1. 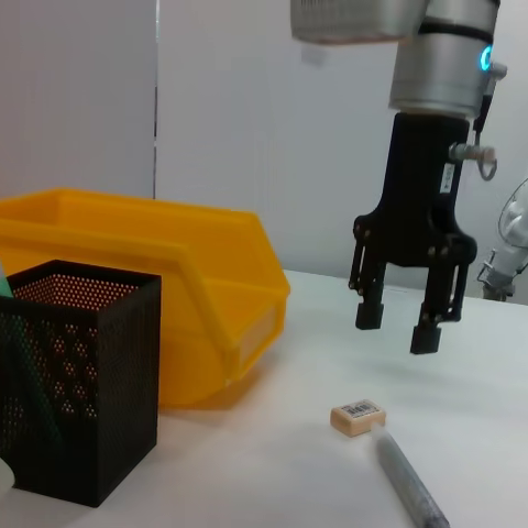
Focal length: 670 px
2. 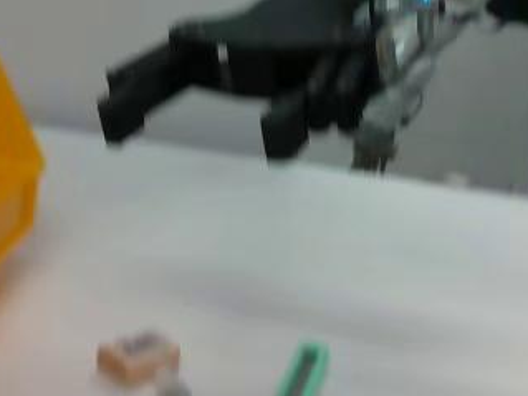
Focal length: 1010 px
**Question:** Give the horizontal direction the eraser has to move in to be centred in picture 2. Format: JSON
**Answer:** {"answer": "right"}

